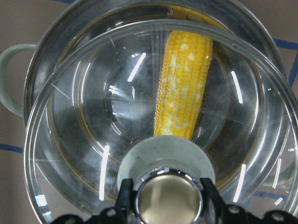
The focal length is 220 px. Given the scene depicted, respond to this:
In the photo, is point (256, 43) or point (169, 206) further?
point (256, 43)

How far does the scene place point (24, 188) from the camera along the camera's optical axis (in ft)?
1.22

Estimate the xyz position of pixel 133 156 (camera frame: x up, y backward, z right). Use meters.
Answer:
(-0.033, -0.157, -0.013)

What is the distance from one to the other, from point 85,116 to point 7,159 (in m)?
0.20

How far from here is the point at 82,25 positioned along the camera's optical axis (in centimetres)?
18.1

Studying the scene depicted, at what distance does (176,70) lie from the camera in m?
0.22

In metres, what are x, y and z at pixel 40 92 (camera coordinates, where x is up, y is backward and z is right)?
(0.016, -0.189, -0.098)

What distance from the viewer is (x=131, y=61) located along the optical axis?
267mm

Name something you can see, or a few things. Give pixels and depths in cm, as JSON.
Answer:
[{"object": "corn", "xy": [183, 89], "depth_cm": 22.5}, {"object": "lid", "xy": [93, 117], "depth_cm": 27.6}]

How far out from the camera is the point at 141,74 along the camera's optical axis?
10.87 inches

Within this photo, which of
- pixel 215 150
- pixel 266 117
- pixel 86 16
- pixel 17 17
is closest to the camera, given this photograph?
pixel 86 16

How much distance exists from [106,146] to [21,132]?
0.538 ft

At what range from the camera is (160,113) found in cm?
24.3

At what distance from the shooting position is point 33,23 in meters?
0.30

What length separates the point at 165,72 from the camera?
23.1 centimetres

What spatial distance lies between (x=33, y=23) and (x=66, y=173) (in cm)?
21.8

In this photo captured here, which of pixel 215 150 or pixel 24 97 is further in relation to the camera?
pixel 215 150

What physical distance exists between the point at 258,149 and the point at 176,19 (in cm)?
15.9
